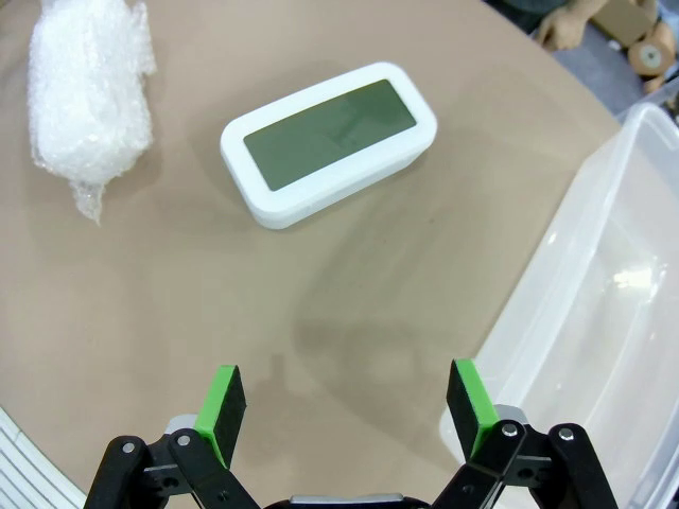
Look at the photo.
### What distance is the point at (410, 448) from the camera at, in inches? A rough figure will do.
10 in or so.

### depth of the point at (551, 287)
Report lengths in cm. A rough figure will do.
About 21 cm.

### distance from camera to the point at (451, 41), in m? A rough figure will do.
That's 0.31 m.

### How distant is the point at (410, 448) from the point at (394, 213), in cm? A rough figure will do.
Approximately 17 cm.

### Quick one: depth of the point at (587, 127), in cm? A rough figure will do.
Somewhere near 32 cm.

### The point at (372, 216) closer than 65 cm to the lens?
yes

